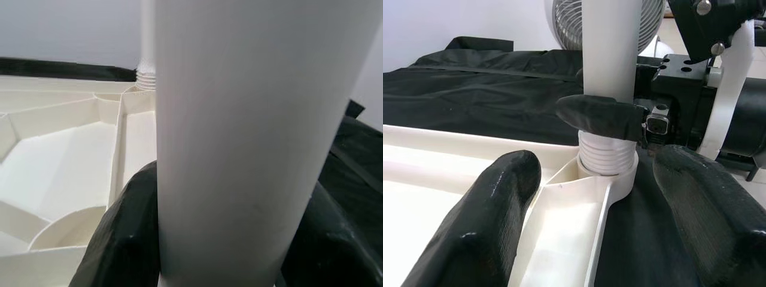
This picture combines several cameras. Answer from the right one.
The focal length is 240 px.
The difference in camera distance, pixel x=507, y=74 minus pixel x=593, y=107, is 37.0 centimetres.
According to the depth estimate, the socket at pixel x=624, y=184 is 22.0 centimetres from the camera.
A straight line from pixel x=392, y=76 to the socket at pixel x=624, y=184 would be 55.3 centimetres long.
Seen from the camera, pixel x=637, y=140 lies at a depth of 14.9 centimetres.
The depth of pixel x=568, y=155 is 24.5 centimetres.
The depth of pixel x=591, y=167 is 20.8 centimetres.
